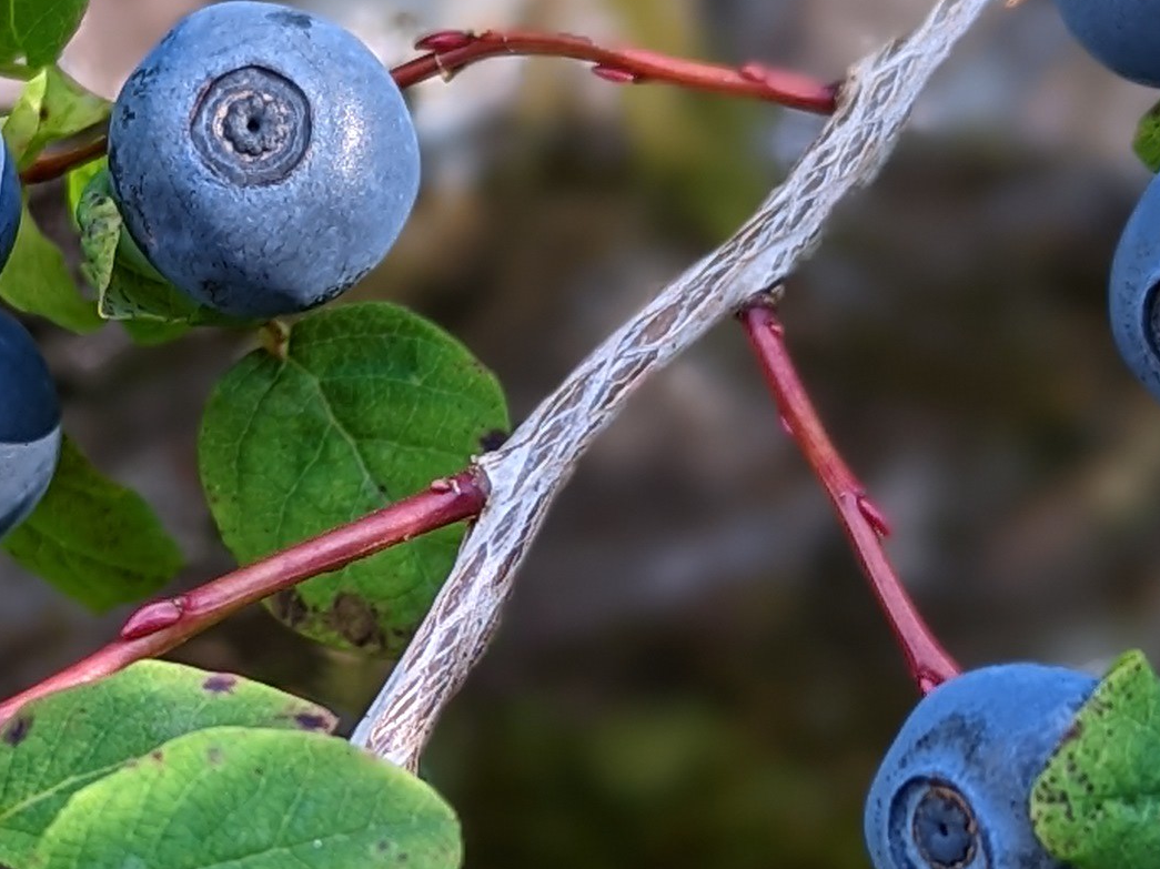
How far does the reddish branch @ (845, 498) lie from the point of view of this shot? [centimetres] 12.9cm
